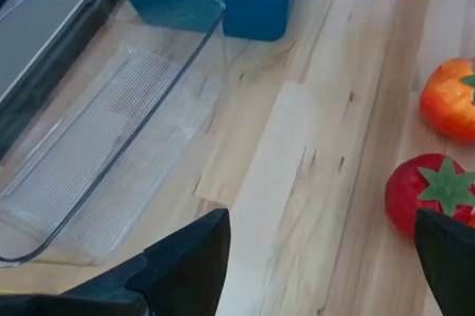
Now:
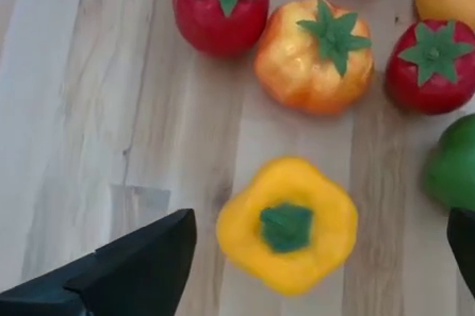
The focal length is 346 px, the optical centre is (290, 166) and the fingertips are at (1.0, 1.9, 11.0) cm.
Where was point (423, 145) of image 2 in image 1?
out of view
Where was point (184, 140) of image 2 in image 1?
[372, 310]
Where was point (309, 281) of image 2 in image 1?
out of view
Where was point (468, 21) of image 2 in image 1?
out of view
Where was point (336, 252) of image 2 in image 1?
out of view
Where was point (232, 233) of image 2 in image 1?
out of view
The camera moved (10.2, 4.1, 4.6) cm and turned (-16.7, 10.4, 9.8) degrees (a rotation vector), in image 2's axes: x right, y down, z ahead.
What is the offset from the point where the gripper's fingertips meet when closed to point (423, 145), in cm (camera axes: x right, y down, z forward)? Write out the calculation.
Match in image 1: out of view, so can't triangulate
Estimated depth ≈ 27.9 cm
Right of the camera = (x - centre x) × depth / focal length = (423 - 290) × 27.9 / 346 = 10.7 cm
Down from the camera = (y - centre y) × depth / focal length = (145 - 166) × 27.9 / 346 = -1.7 cm
Offset = (right, down, depth) - fingertips = (10.7, -1.7, 27.9) - (1.0, 1.9, 11.0) = (9.7, -3.6, 16.9) cm
Would the fingertips close on that exact spot? no
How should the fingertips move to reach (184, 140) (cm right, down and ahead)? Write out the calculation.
Match in image 1: (372, 310)
Lens distortion: small
Without the rotation = (372, 310) rotated by (16.7, -10.4, -9.8) degrees = (317, 190)
Parallax in x = 317 - 184 = 133 px
Pixels from centre = 317 - 290 = 27 px
Depth = (focal length × move right - pixels from centre × move ahead) / parallax = (346 × 10.2 - 27 × 4.6) / 133 = (3529.2 - 124.2) / 133 = 3405 / 133 = 25.6 cm
Right of the camera = (x - centre x) × depth / focal length = (184 - 290) × 25.6 / 346 = -7.8 cm
Down from the camera = (y - centre y) × depth / focal length = (140 - 166) × 25.6 / 346 = -1.9 cm
Offset = (right, down, depth) - fingertips = (-7.8, -1.9, 25.6) - (1.0, 1.9, 11.0) = (-8.8, -3.8, 14.6) cm
Would the fingertips close on that exact spot? no
